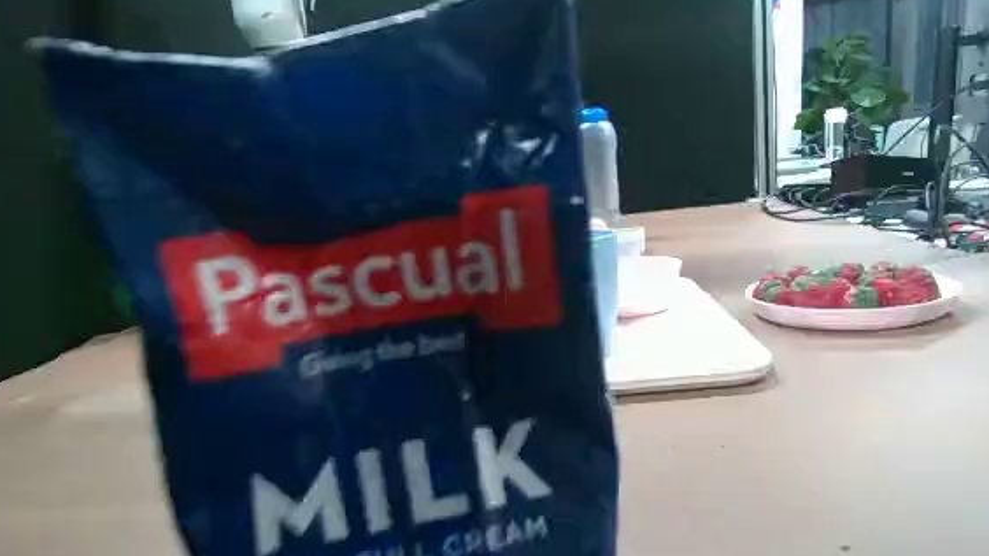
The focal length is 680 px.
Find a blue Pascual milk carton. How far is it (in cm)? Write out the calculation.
Position in the image: (390, 379)
Edges: (157, 432), (602, 369)
Size in the image = sqrt((602 - 157)^2 + (432 - 369)^2) = 449 px
Actual size: about 6.5 cm
Distance from the camera = focal length * actual size / size in the image = 680 * 6.5 / 449 = 9.8 cm
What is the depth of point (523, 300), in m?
0.098
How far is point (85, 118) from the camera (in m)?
0.086
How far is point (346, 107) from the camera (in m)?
0.090
